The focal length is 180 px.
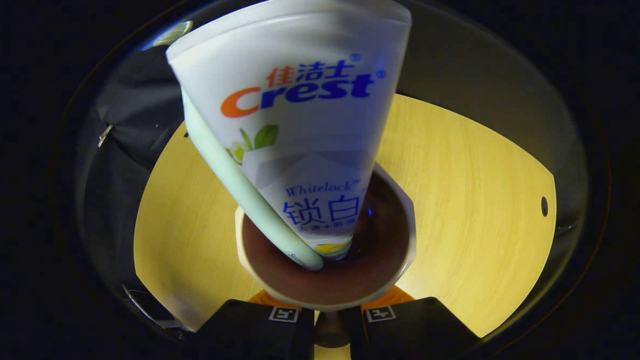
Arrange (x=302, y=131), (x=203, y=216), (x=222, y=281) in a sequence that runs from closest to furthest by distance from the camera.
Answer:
(x=302, y=131)
(x=222, y=281)
(x=203, y=216)

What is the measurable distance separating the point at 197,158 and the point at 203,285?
27.9cm

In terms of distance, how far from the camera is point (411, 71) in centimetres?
19.5

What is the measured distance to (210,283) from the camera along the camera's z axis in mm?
195

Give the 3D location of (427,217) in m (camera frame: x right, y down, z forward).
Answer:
(0.138, 0.054, 0.187)

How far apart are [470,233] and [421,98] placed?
282 millimetres

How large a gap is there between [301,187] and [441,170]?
24.2cm

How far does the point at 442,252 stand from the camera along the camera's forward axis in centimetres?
16.5

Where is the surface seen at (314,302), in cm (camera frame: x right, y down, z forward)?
(-0.4, 6.8, 6.5)

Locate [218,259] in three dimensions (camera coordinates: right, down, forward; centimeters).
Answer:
(-16.0, 13.8, 20.8)

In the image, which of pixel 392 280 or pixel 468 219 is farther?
pixel 468 219

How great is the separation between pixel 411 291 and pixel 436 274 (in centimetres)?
4.2

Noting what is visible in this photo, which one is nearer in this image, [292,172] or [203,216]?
[292,172]

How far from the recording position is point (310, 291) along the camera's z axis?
73 mm

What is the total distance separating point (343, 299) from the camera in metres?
0.066

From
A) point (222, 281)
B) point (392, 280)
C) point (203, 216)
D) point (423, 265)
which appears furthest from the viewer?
point (203, 216)

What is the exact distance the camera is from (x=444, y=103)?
0.234 metres

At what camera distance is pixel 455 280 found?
14.2cm

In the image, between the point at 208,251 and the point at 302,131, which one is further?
the point at 208,251

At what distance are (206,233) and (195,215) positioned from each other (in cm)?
4.8

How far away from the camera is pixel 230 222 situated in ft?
0.745

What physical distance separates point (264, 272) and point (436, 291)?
226mm

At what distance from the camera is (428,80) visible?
196mm
